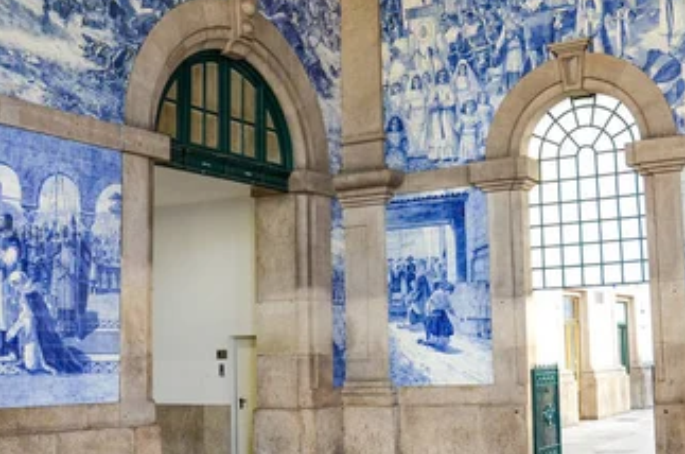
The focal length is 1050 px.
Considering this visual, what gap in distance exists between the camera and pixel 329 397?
46.0 ft

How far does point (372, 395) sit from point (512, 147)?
3763 millimetres

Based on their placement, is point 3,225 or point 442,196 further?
point 442,196

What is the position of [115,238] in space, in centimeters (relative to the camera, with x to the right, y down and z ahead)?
(-235, 12, 1110)

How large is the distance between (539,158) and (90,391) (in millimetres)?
6767

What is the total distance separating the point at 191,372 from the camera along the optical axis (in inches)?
613

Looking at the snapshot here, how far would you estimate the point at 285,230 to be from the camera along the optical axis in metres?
14.1

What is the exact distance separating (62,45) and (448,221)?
18.3 ft

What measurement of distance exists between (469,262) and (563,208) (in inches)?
62.2

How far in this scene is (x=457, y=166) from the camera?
13979 mm

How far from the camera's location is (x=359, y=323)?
14.3 meters

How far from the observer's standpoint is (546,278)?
1423 centimetres

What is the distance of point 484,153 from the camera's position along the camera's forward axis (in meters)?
13.8

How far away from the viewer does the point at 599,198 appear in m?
13.8

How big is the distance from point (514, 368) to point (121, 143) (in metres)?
5.59

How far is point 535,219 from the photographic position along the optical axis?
47.5 feet

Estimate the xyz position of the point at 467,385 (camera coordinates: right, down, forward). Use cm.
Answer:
(162, 204, 1350)

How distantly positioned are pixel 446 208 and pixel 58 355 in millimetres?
5705

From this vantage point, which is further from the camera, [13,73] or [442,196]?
[442,196]

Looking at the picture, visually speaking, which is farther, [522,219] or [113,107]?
[522,219]

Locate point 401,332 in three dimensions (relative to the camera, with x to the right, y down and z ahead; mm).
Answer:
(800, 1405, 14058)
